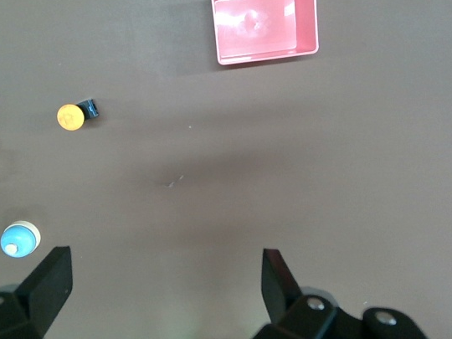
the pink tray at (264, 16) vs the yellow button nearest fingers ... The yellow button.
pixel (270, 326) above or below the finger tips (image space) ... Below.
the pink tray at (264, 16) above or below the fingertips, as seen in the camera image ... Above.
